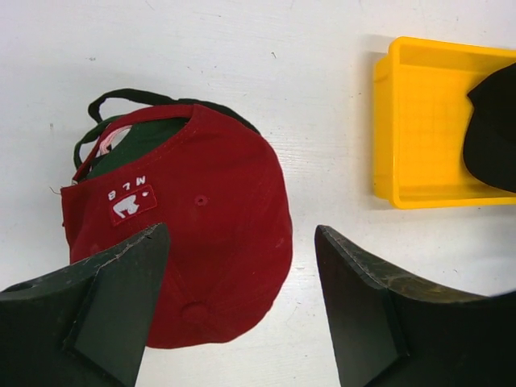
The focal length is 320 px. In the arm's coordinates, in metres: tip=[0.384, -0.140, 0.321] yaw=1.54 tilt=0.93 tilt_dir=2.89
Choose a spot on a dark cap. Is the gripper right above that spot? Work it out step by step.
Dark cap: pixel (145, 133)
Going straight down, the gripper lands at: (216, 223)
Offset right in the image: about -0.047 m
Offset up in the image: about 0.064 m
Image right, in the arm's axes = (cos(yaw), sin(yaw)) = (cos(1.54), sin(1.54)) = (0.031, 1.000)
Image up, in the arm's axes = (-sin(yaw), cos(yaw)) = (-1.000, 0.031)
Move = offset right * image right + offset up * image up = -0.047 * (0.031, 1.000) + 0.064 * (-1.000, 0.031) = (-0.065, -0.045) m
Goal = tip + move = (0.384, -0.140) + (-0.065, -0.045) = (0.319, -0.185) m
Length of the move = sqrt((-0.065)^2 + (-0.045)^2) = 0.079 m
Lined up (within 0.02 m)? 0.079 >= 0.02, so no
